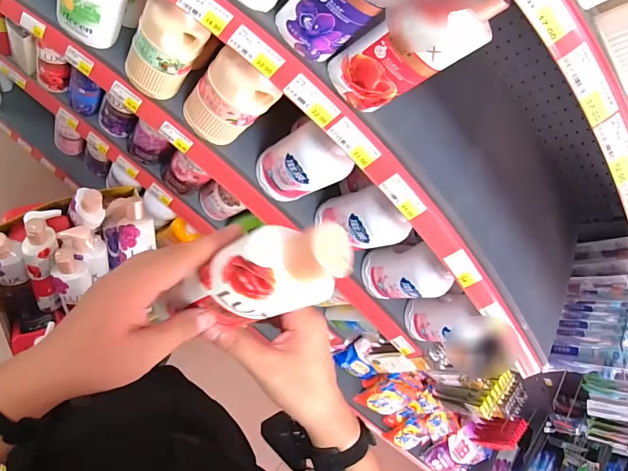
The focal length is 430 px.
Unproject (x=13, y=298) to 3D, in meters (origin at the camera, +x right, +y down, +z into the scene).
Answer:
(-0.537, 0.108, 0.623)

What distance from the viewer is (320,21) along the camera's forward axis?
0.383m

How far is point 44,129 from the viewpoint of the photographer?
105.3 cm

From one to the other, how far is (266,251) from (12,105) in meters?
1.222

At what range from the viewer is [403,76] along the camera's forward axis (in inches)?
15.51

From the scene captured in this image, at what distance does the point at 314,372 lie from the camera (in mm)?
333

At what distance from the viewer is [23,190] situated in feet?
3.459

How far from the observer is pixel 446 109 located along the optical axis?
541 millimetres

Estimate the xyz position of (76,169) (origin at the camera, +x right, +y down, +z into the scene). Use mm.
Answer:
(-695, -213, 1119)

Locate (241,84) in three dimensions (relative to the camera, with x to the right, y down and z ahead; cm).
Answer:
(-9.0, -20.8, 55.1)

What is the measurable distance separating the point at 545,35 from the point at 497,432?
162.7cm

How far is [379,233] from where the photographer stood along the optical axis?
0.670 metres

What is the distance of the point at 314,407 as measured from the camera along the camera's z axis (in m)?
0.334

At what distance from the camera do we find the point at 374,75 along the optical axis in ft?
1.331
